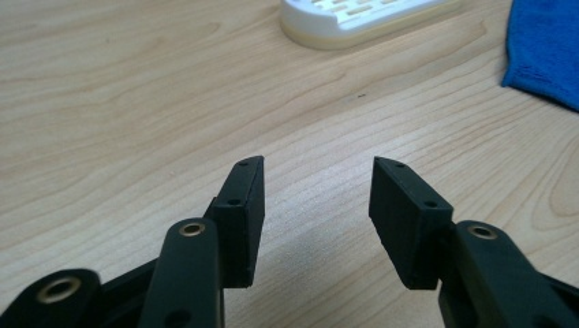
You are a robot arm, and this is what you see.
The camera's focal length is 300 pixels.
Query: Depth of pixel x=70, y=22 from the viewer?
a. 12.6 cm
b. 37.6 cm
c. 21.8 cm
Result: c
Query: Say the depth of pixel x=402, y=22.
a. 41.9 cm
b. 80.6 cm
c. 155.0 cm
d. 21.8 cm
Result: d
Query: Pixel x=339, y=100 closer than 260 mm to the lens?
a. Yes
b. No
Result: a
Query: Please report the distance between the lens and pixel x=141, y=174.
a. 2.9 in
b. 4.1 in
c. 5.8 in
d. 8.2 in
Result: c
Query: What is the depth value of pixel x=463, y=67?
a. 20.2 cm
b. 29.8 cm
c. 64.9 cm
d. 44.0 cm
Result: a
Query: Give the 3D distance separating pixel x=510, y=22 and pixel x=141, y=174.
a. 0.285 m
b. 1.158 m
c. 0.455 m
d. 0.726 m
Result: a
